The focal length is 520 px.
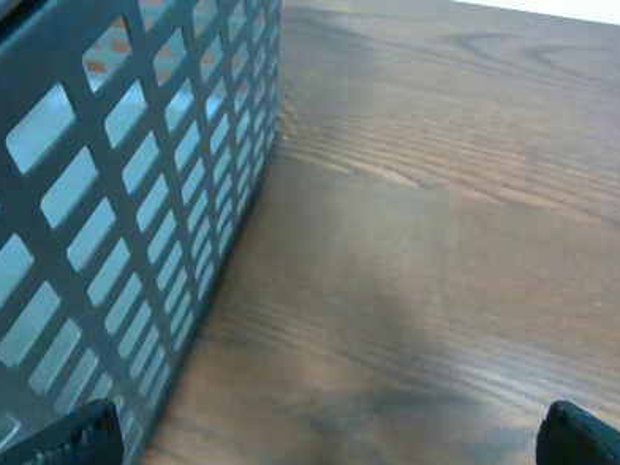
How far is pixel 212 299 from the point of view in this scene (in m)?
0.369

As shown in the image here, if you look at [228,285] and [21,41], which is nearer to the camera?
[21,41]

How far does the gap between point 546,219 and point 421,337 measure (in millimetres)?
159

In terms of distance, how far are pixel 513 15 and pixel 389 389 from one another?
51.8 centimetres

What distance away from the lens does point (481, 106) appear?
511 mm

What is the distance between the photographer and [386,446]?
0.999ft

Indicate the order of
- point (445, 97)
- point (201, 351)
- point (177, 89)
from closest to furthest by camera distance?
point (177, 89), point (201, 351), point (445, 97)

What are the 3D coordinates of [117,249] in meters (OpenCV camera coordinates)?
(-0.071, 0.006, 0.193)

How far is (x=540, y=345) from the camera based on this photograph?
346 mm

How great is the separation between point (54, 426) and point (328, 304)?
0.952 ft

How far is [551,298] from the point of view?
370 mm

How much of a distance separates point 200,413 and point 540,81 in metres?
0.470

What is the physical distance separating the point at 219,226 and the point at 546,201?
0.280m

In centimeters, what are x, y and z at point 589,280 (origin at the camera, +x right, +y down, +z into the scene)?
(21.2, 3.7, 37.9)

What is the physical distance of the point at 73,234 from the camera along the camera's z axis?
0.522 ft

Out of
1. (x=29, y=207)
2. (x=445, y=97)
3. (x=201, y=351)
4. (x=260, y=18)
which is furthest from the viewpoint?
(x=445, y=97)

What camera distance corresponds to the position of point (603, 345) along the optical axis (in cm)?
34.5

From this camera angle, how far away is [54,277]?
0.509 feet

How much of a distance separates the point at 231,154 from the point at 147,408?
5.94 inches

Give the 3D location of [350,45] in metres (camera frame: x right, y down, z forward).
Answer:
(0.046, -0.211, 0.584)

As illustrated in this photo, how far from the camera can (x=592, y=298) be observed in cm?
36.9

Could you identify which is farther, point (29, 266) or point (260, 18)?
point (260, 18)

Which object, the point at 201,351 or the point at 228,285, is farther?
the point at 228,285
